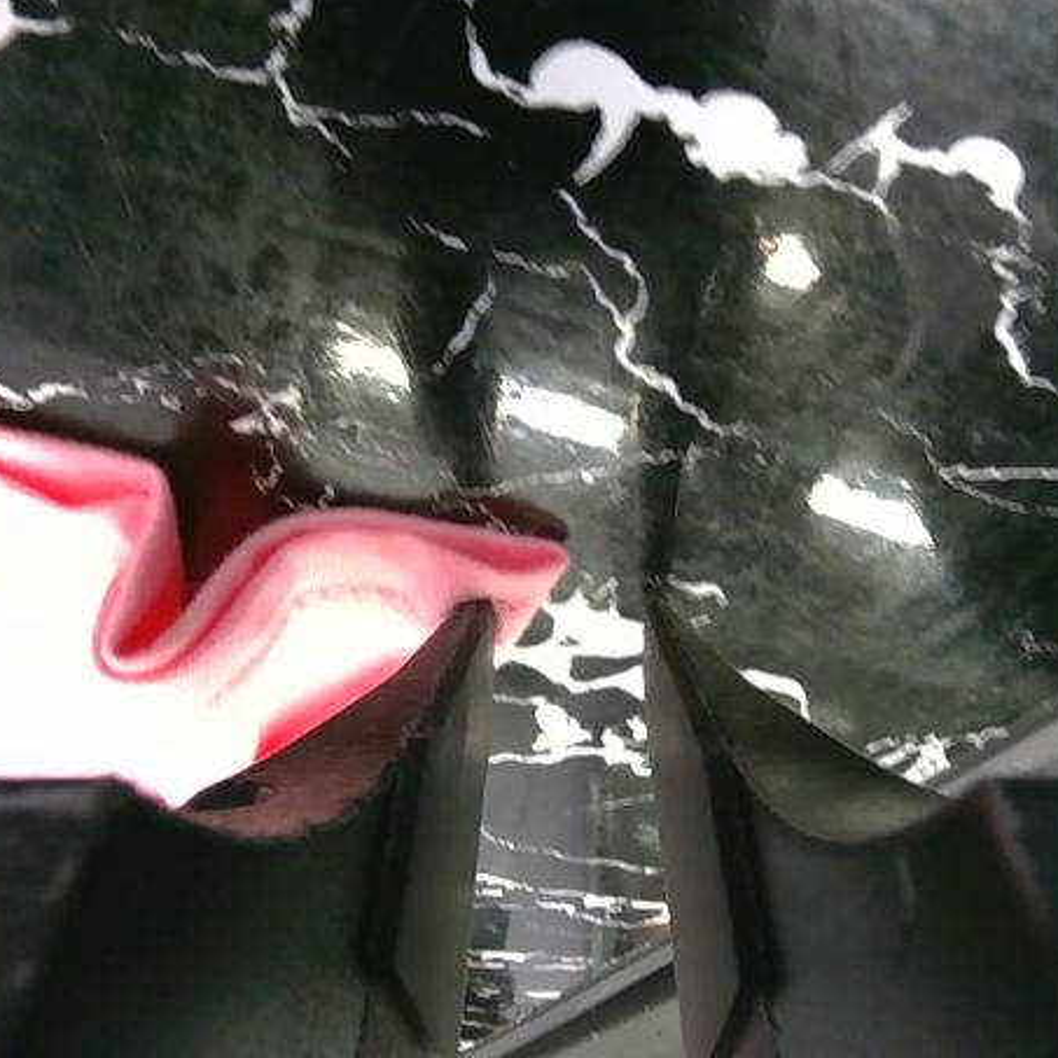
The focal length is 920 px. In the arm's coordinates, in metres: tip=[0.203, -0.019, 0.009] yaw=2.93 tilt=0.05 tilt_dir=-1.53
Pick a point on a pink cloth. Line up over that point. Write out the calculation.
Pink cloth: pixel (10, 631)
Where the gripper would land: (566, 602)
Gap right in the image ~ -0.090 m
Gap up in the image ~ 0.002 m
Image right, in the arm's axes = (cos(yaw), sin(yaw)) = (cos(2.93), sin(2.93)) = (-0.978, 0.210)
Image up, in the arm's axes = (-sin(yaw), cos(yaw)) = (-0.210, -0.978)
Move = gap right * image right + gap up * image up = -0.090 * (-0.978, 0.210) + 0.002 * (-0.210, -0.978) = (0.088, -0.021) m
Target = tip + move = (0.203, -0.019) + (0.088, -0.021) = (0.291, -0.040) m
Distance to move = sqrt(0.088**2 + (-0.021)**2) = 0.090 m
Lined up already (within 0.02 m)? 0.090 >= 0.02, so no
